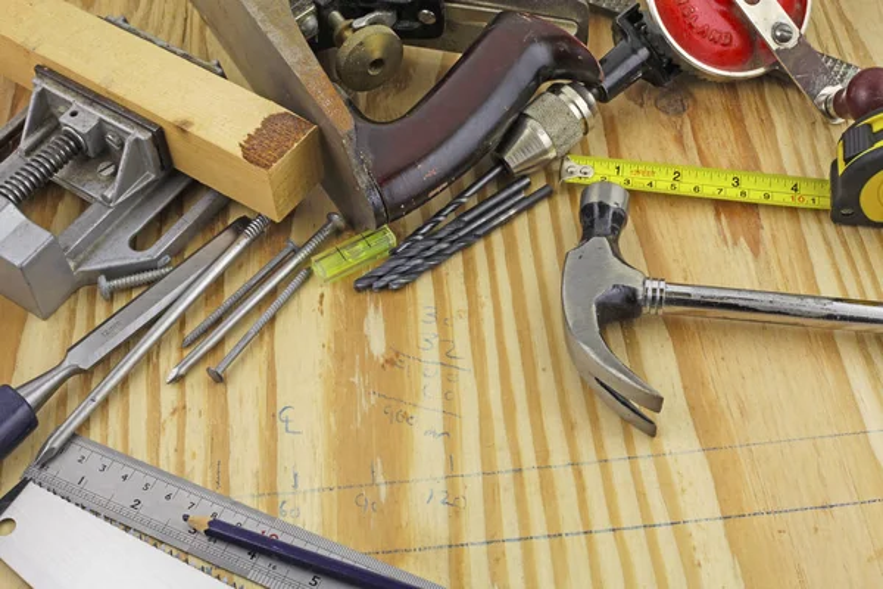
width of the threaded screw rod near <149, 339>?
0.6 centimetres.
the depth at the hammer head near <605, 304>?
59.7 centimetres.
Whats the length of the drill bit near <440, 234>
9.3 centimetres.
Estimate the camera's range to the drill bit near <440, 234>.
64.4 centimetres.
